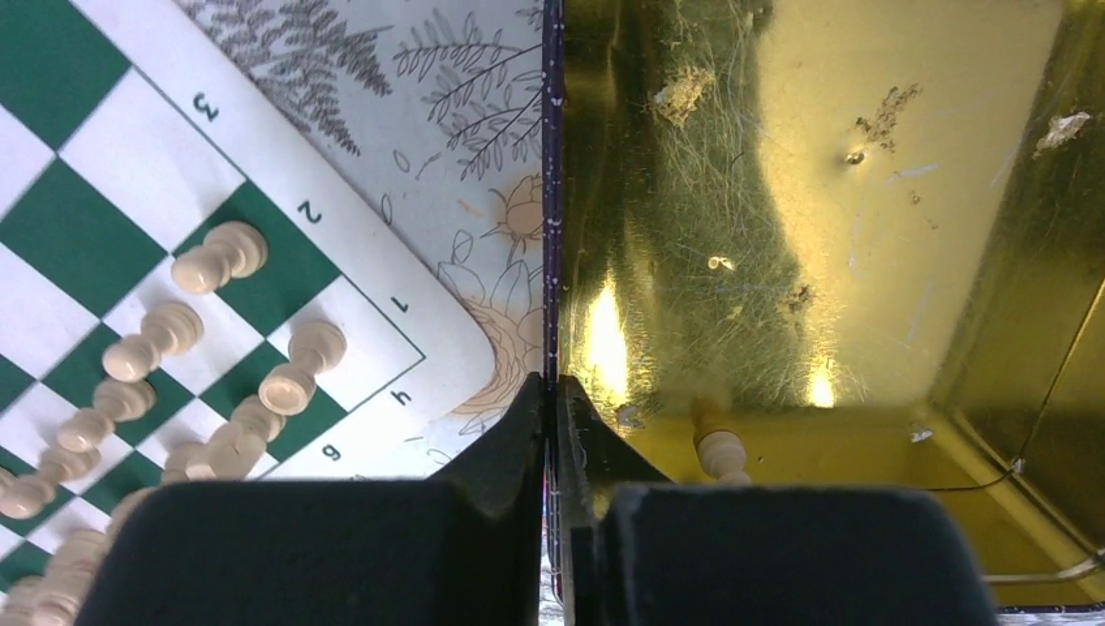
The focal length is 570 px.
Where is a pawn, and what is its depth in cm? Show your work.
Position in the image: (228, 257)
Edge pixels: (174, 280), (261, 236)
Apparent size = √((261 − 174)² + (280 − 236)²) = 97 px
True size ≈ 2.6 cm
Distance = focal length × true size ÷ apparent size = 570 × 2.6 ÷ 97 = 15.3 cm
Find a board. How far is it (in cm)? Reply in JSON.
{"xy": [151, 150], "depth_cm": 15.6}
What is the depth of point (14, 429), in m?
0.199
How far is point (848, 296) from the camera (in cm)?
17.9
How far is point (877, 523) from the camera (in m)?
0.032
